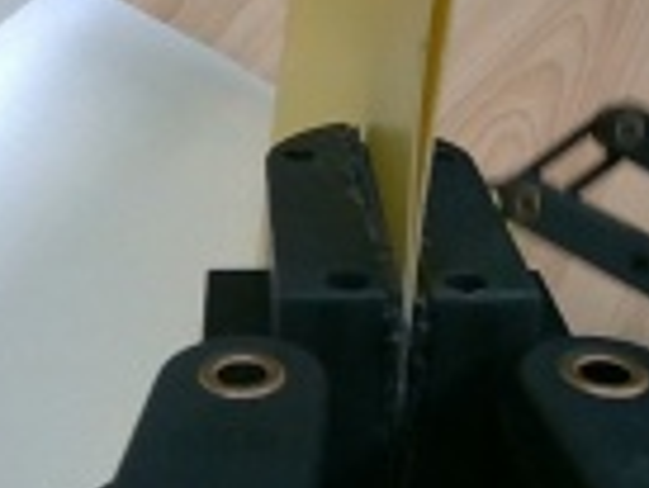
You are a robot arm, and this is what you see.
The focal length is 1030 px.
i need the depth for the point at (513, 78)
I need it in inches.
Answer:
about 14.5 in
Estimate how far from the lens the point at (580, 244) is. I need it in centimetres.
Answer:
about 19.4 cm
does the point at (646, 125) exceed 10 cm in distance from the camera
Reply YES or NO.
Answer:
YES
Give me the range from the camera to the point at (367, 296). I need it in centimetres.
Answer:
about 8.6 cm
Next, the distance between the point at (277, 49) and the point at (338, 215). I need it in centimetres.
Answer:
about 23.9 cm
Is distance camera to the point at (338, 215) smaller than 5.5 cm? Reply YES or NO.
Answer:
NO
